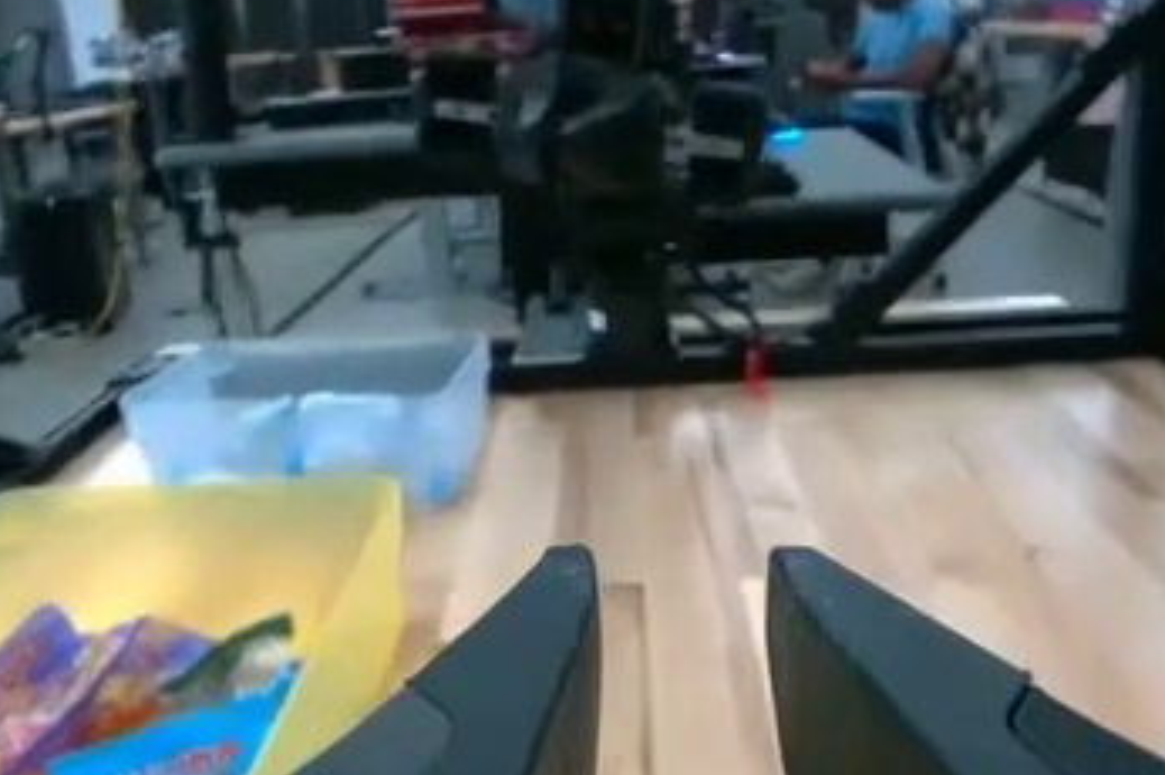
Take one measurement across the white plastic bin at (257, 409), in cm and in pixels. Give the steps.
True size ≈ 19.1 cm
Opposite edges: (130, 428), (483, 418)
Size in the image = √((483 − 130)² + (428 − 418)²) = 353 px
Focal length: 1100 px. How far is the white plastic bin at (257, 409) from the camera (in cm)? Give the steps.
Depth = focal length × true size ÷ size in the image = 1100 × 19.1 ÷ 353 = 59.5 cm
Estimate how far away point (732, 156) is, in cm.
56.7
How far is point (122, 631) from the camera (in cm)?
44.3
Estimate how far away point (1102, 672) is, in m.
0.41
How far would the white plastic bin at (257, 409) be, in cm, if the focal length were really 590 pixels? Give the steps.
Depth = focal length × true size ÷ size in the image = 590 × 19.1 ÷ 353 = 31.9 cm
